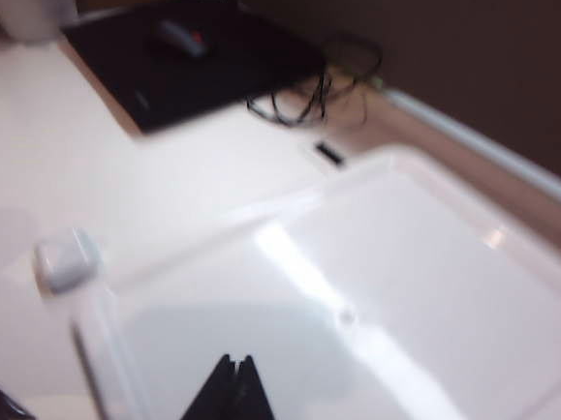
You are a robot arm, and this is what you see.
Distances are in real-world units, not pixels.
dist the spot at pixel (524, 237) to the spot at pixel (75, 179)	44.9 cm
the spot at pixel (524, 237) depth from viewpoint	39.8 cm
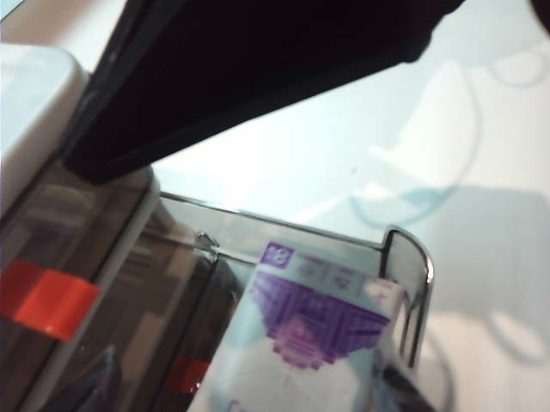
dist the spot at pixel (58, 108) to the spot at pixel (373, 151)	21.4 cm
the spot at pixel (262, 90) depth from viewpoint	9.6 cm
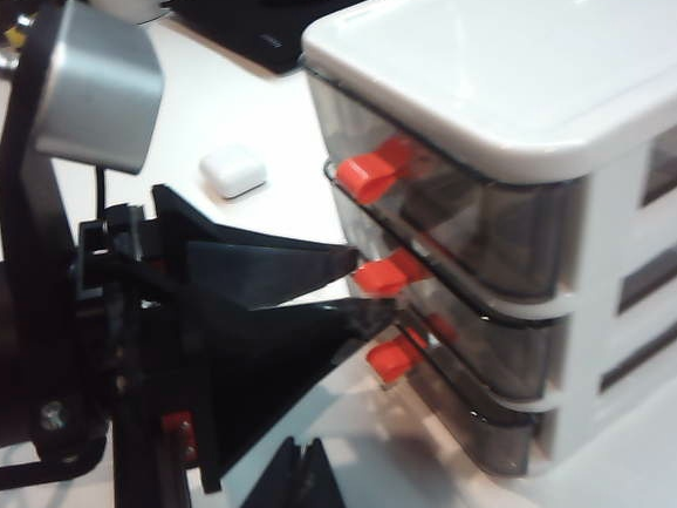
dist the spot at pixel (59, 264) to the spot at pixel (442, 116)	11.5 cm
the spot at pixel (442, 116) depth from viewpoint	14.5 cm
